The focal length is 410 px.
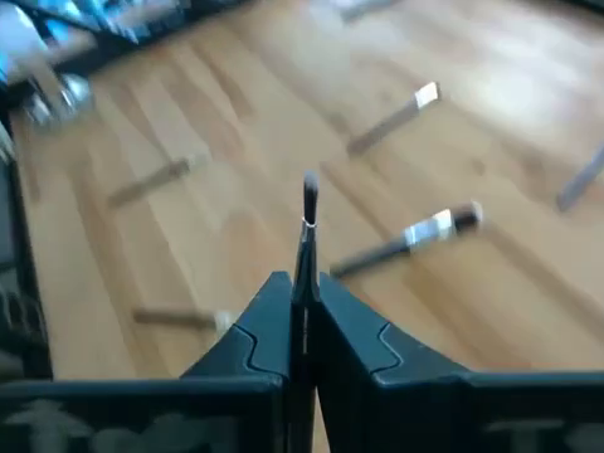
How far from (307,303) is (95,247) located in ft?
1.33

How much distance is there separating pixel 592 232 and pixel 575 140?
111 millimetres

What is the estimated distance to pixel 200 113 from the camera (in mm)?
537

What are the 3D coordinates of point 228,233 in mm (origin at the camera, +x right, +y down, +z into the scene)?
(-76, 7, 416)

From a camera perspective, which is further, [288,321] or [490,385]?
[288,321]

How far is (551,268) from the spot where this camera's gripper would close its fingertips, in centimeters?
31.3

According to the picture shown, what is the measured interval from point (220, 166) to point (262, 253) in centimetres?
13.5

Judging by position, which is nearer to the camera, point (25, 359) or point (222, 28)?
point (25, 359)

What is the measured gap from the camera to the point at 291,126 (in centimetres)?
49.6

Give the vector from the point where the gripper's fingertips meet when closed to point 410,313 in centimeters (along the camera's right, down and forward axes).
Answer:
(8.7, 5.4, 23.3)

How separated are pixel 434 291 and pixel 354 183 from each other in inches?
5.46

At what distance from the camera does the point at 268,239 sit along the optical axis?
40.4 cm

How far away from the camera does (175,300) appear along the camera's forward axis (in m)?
0.38

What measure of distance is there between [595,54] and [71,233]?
630 millimetres

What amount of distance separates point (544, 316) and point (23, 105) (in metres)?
0.73

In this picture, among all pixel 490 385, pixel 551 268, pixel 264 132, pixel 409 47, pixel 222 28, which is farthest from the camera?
pixel 222 28

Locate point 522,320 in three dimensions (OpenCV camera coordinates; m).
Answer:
(0.168, 0.072, 0.329)

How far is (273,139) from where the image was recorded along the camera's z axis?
1.597 ft

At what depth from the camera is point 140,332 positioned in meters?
0.36

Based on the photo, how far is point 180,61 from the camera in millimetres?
622

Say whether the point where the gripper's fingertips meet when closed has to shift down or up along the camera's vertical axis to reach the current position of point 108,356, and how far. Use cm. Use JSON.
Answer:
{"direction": "down", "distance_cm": 10.0}

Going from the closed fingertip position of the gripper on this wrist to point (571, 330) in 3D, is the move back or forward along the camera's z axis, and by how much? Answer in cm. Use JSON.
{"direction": "forward", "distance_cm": 21.0}

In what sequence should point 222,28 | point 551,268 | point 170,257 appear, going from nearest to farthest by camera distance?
point 551,268, point 170,257, point 222,28

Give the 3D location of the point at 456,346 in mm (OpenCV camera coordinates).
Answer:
(117, 92, 324)

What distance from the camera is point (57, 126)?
568 mm

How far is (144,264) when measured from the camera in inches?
16.02

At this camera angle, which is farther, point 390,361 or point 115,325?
point 115,325
